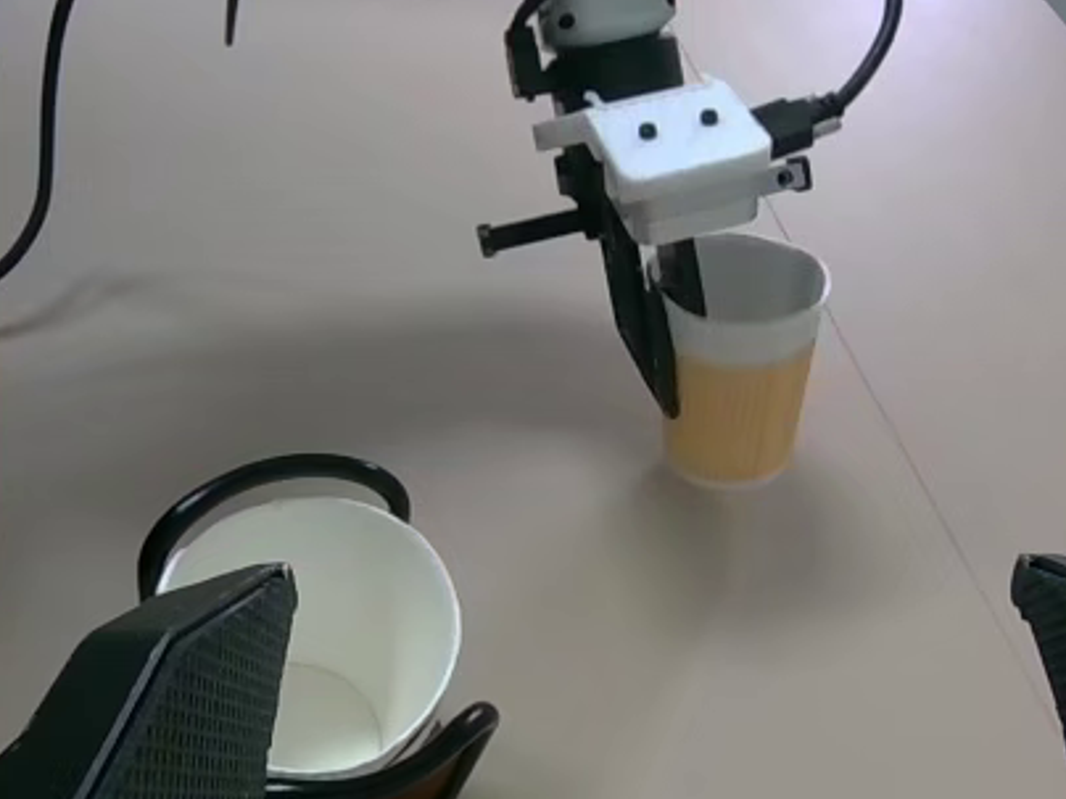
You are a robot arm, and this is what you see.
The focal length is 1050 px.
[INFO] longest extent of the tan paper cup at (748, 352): 4.1 in
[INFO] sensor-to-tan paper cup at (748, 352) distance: 15.4 in
